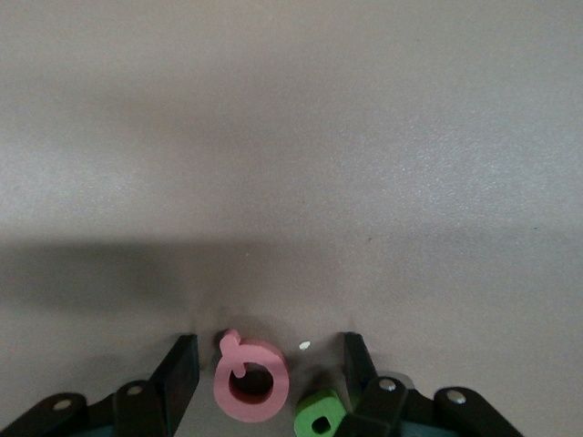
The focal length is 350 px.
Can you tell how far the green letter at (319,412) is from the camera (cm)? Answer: Maybe 14.6 cm.
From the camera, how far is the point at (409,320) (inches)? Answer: 6.0 in, roughly.
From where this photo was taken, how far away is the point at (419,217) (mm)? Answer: Roughly 154 mm.
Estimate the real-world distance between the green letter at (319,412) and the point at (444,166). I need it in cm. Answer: ~11.8 cm
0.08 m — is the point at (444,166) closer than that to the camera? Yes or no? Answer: No
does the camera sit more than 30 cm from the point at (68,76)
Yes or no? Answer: No
